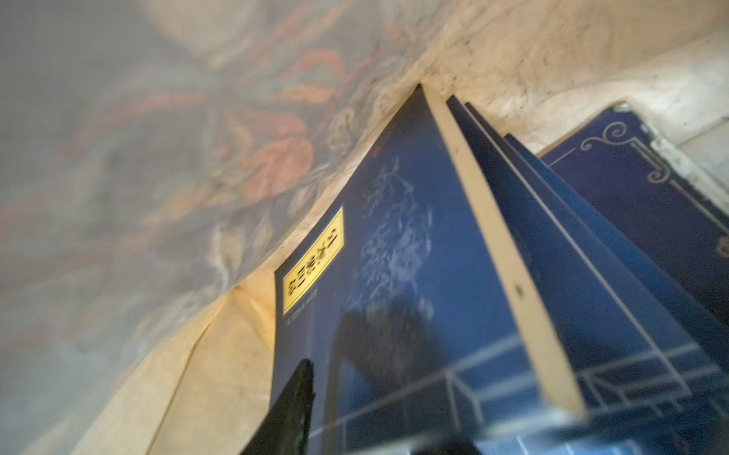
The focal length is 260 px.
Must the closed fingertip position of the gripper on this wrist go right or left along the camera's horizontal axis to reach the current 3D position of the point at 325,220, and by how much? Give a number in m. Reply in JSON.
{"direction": "left", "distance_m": 0.023}

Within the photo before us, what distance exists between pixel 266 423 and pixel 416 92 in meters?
0.13

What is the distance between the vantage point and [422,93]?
118mm

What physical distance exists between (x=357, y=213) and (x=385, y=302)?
0.05 metres

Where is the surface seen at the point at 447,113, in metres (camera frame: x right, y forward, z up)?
(0.038, 0.112, 0.046)

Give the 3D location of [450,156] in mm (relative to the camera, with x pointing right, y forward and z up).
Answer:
(32, 91, 23)

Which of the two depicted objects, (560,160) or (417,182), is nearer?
(417,182)

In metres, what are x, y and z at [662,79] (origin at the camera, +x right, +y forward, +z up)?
(0.162, 0.136, 0.073)

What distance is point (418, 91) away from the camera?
0.12 metres

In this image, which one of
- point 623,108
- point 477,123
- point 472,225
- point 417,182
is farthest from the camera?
point 623,108

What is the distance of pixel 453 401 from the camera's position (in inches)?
2.45

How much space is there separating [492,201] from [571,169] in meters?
0.12

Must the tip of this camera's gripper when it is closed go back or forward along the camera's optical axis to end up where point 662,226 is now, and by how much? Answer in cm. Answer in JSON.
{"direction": "forward", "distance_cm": 2.9}

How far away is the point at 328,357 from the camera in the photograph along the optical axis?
0.11m

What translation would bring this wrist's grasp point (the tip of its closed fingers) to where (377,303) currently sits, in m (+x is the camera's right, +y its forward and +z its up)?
(0.006, 0.003, 0.023)

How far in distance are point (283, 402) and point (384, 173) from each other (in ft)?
0.31

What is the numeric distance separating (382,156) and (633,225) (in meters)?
0.13

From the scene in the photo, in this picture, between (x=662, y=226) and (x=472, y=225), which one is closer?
(x=472, y=225)

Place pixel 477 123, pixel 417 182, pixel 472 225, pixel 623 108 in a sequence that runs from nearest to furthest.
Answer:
pixel 472 225
pixel 417 182
pixel 477 123
pixel 623 108

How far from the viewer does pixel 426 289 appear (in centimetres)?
8.1

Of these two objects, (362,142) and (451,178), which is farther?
(362,142)

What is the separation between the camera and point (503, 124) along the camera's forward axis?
0.15 m

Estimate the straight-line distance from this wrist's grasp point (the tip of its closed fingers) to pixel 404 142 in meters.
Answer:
0.09

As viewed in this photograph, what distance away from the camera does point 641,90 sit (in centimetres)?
14.1

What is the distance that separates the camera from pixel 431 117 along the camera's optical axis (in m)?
0.11

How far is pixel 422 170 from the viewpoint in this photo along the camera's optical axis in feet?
0.33
